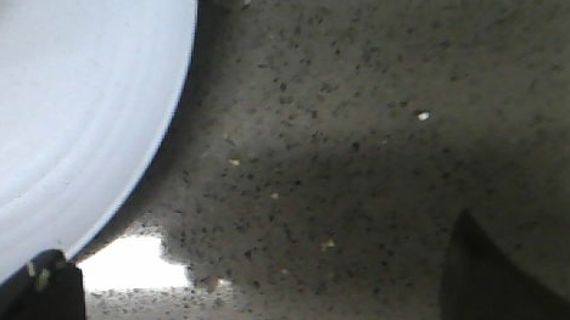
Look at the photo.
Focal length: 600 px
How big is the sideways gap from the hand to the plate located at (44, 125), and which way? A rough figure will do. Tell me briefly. Something like 78 mm to the left.
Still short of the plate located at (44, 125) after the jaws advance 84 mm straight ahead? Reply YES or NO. YES
